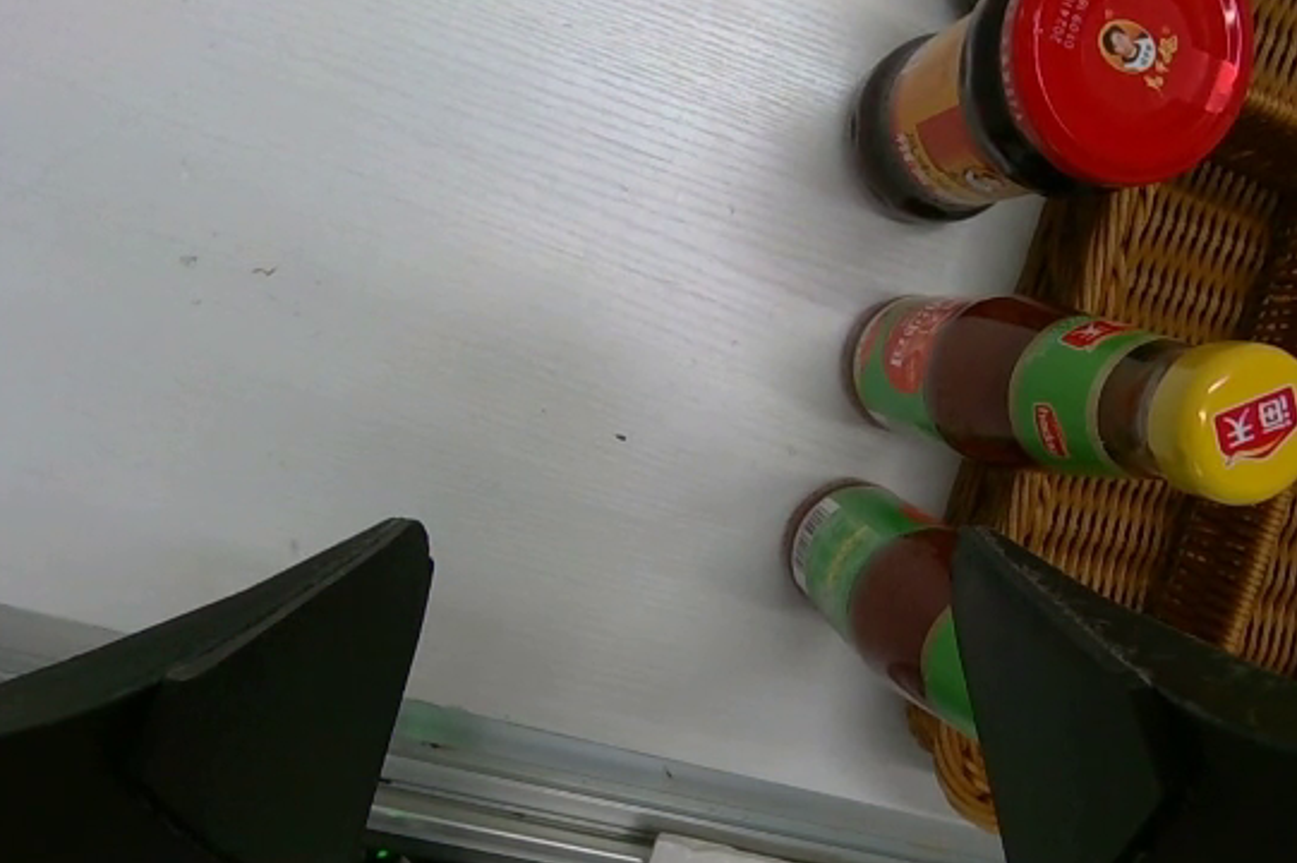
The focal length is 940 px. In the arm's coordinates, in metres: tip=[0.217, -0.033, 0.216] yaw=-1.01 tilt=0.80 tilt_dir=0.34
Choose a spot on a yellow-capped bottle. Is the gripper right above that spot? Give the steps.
Yellow-capped bottle: pixel (1015, 382)
Spot straight below the gripper: (583, 427)
Gap right in the picture ≈ 0.100 m
Gap up in the picture ≈ 0.022 m
Picture right, in the arm's axes = (cos(yaw), sin(yaw)) = (cos(-1.01), sin(-1.01)) = (0.532, -0.847)
Picture up, in the arm's axes = (-sin(yaw), cos(yaw)) = (0.847, 0.532)
Move = gap right × picture right + gap up × picture up = 0.100 × (0.532, -0.847) + 0.022 × (0.847, 0.532) = (0.072, -0.073) m
New position = tip + move = (0.217, -0.033) + (0.072, -0.073) = (0.289, -0.106) m
Distance to move = √(0.072² + (-0.073)²) = 0.103 m
Lined up (within 0.02 m)? 0.103 ≥ 0.02, so no
